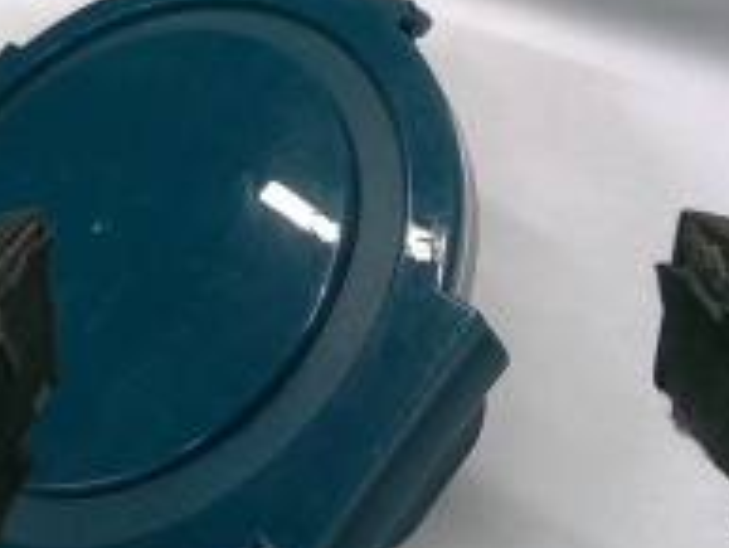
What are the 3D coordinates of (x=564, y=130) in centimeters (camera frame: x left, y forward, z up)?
(-5.4, 22.9, 4.0)

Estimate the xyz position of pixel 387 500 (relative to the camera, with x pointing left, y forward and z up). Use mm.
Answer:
(-3, 134, -36)

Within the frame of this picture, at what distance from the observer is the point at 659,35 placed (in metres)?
0.233

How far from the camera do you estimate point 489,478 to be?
0.197 m

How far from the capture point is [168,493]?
139mm

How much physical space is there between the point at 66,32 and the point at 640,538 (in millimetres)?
179

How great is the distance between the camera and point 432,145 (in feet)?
0.499

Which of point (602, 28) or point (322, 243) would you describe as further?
point (602, 28)

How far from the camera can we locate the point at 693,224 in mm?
94

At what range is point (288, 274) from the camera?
15.0cm

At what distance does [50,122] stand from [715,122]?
6.56 inches

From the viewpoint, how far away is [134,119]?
179 millimetres

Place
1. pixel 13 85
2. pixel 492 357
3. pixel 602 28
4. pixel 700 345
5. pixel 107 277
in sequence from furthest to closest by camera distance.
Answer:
pixel 602 28 > pixel 13 85 > pixel 107 277 > pixel 492 357 > pixel 700 345

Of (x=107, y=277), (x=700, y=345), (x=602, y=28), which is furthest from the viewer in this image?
(x=602, y=28)

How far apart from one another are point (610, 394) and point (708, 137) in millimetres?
72

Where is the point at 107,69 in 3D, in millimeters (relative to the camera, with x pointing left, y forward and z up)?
(62, 189, 49)

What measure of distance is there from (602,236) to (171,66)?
11.5 centimetres

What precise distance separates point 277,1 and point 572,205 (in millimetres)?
93

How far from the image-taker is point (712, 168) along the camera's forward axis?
0.697ft

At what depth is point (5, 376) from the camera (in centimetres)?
7.9

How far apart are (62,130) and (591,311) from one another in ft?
0.439

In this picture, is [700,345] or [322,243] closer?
[700,345]

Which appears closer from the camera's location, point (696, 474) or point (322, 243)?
point (322, 243)
